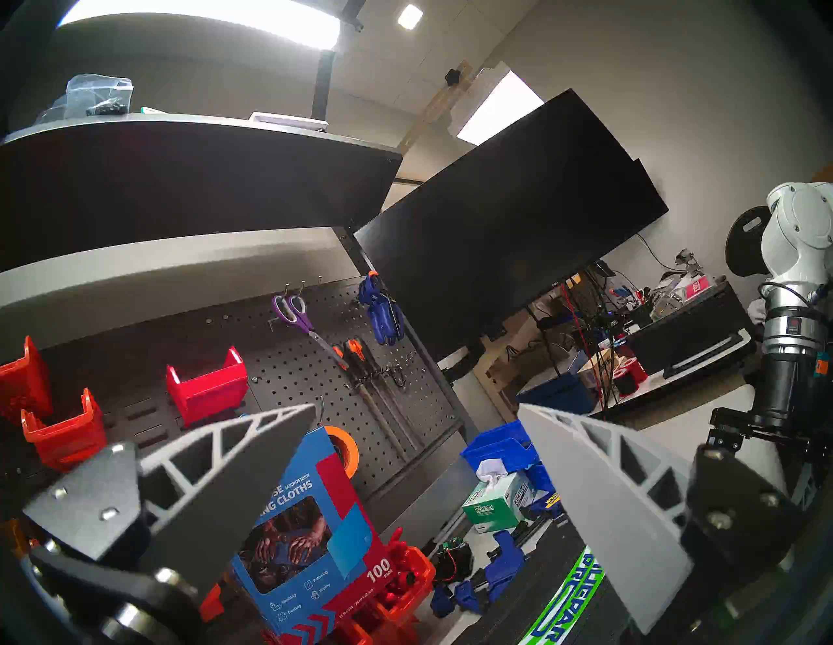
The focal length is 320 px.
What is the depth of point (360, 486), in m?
0.627
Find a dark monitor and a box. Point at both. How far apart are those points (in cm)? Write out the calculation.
Dark monitor: pixel (548, 195), depth ≈ 64.7 cm
Box: pixel (493, 507), depth ≈ 64.1 cm
Difference across the image ≈ 67.3 cm
Depth difference = 64.7 − 64.1 = 0.6 cm
Distance = √(difference across the image² + depth difference²) = √(67.3² + 0.6²) = 67.3 cm
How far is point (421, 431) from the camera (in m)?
0.785
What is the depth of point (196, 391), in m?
0.420
